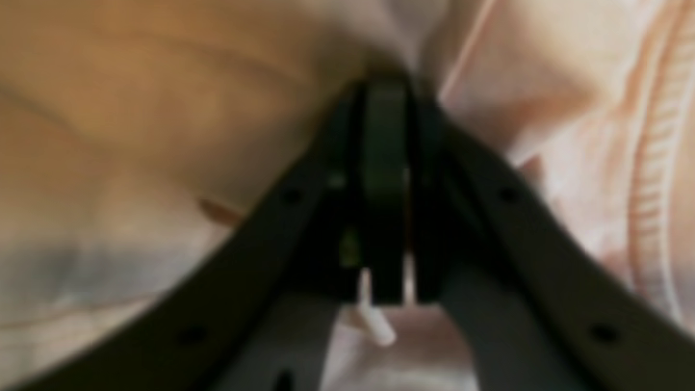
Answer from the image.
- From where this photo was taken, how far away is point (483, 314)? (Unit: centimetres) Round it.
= 8
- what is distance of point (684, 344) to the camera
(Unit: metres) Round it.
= 0.05
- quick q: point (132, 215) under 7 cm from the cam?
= no
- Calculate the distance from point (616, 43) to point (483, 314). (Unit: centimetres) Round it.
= 5
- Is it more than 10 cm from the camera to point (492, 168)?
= no
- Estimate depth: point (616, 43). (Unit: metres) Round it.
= 0.09
